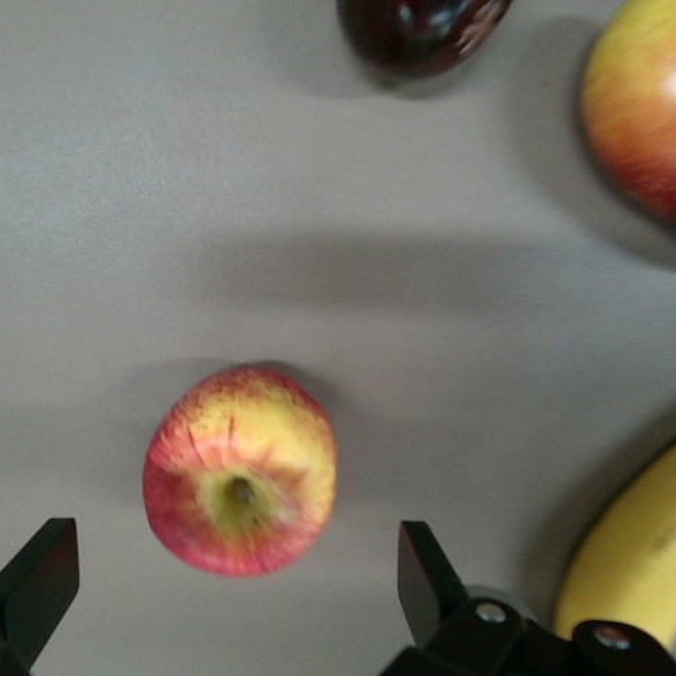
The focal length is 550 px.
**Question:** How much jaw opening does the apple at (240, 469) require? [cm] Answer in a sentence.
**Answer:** In reality, the apple at (240, 469) is 6.7cm wide.

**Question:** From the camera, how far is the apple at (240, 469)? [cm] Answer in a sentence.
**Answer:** From the viewpoint of this photo, the apple at (240, 469) is 18.4cm away.

